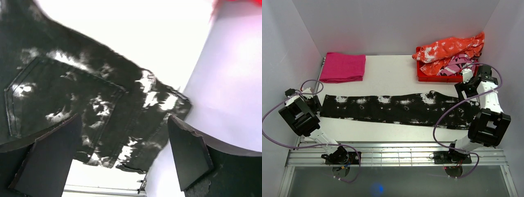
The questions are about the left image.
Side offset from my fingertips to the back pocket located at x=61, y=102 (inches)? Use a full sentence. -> Measured left/right from the fingertips, the back pocket located at x=61, y=102 sits 4.0 in left.
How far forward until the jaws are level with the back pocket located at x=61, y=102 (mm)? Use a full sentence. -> In the gripper's forward direction, the gap from the tips to the back pocket located at x=61, y=102 measures 71 mm.
